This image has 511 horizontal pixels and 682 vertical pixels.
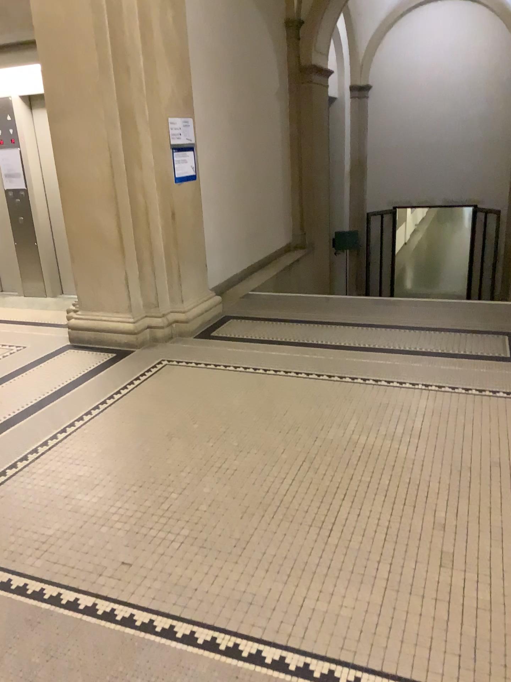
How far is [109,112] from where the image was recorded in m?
4.33

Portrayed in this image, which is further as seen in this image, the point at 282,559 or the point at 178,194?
the point at 178,194

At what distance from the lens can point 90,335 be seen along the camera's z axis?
4957 mm

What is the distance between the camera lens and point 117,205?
458cm

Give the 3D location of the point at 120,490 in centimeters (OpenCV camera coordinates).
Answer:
(-66, 77, 277)

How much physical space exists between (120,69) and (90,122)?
462mm

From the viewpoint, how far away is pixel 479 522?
240cm

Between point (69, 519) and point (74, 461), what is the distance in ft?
1.73

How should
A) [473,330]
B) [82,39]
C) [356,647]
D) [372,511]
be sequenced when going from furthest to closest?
1. [473,330]
2. [82,39]
3. [372,511]
4. [356,647]

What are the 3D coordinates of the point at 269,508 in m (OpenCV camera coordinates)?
(0.07, 0.79, 2.56)

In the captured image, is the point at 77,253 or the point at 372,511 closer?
the point at 372,511

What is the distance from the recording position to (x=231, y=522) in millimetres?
2490

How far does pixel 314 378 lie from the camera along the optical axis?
13.0 ft

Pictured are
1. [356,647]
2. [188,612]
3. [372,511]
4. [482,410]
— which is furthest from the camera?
[482,410]

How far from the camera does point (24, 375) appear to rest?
14.0 feet

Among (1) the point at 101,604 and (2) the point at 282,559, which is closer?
(1) the point at 101,604

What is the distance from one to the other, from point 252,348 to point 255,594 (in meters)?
2.60

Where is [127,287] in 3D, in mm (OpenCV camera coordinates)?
(-1088, -393, 4863)

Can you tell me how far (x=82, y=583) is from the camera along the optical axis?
7.18 ft

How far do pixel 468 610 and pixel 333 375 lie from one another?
2.13 metres

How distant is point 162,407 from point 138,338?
55.7 inches

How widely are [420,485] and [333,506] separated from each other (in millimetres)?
451

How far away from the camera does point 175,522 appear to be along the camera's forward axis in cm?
251
